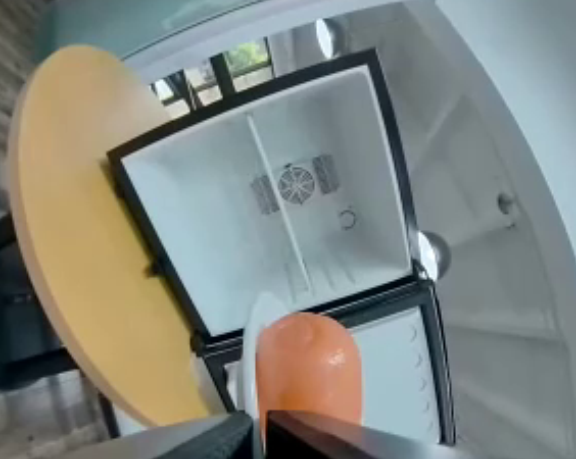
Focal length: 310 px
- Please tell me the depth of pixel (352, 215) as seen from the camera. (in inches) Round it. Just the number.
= 29
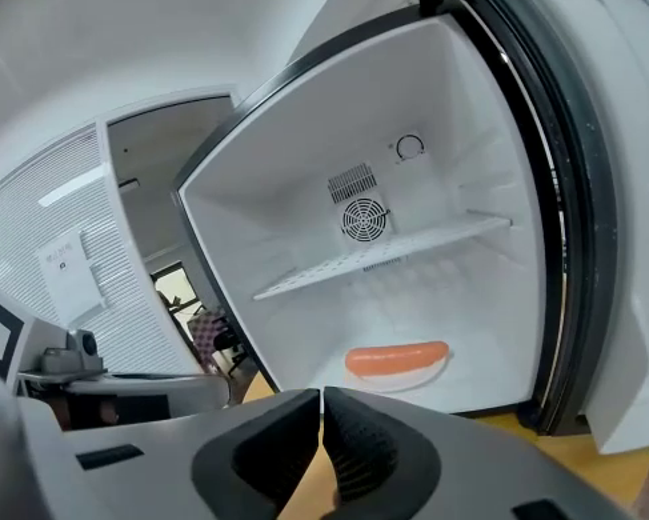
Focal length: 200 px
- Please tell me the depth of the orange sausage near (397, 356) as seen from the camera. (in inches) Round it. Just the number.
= 11
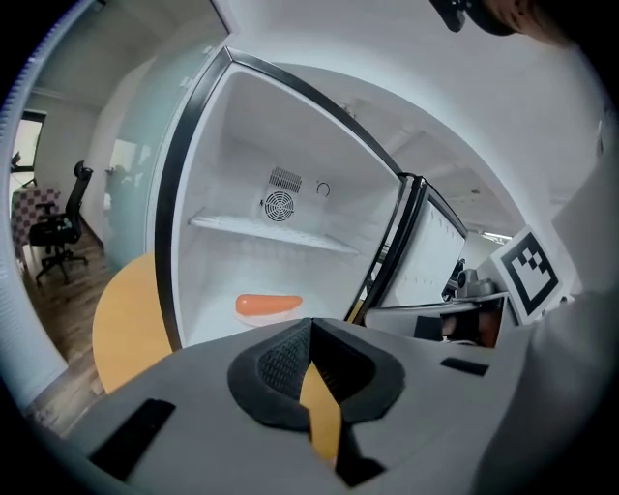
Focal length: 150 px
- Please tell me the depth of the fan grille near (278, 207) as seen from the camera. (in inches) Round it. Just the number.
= 15
